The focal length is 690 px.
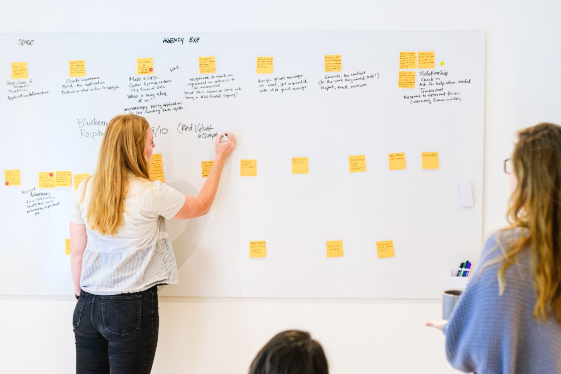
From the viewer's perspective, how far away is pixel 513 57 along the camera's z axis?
122 inches

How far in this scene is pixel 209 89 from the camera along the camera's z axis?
312 cm

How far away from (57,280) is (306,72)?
4.83 ft

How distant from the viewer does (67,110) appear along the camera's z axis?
3.13 metres

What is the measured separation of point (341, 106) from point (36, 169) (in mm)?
1411

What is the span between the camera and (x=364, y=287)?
3.09 meters

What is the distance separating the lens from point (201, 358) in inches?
122

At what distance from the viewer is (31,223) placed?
3125 millimetres

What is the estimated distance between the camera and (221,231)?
3101 mm

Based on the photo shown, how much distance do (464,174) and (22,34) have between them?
2.07 metres

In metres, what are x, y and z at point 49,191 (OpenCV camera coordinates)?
(-1.05, 0.02, 3.12)

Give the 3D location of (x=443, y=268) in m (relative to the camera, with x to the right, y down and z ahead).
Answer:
(0.73, 0.36, 3.08)

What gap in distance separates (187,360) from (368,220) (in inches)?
41.0

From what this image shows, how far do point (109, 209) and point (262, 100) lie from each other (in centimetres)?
87

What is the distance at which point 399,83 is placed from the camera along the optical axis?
309cm

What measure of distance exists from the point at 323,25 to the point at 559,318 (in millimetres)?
1969

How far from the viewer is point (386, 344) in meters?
3.09

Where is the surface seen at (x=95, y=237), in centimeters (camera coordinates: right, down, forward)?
(-75, 20, 275)
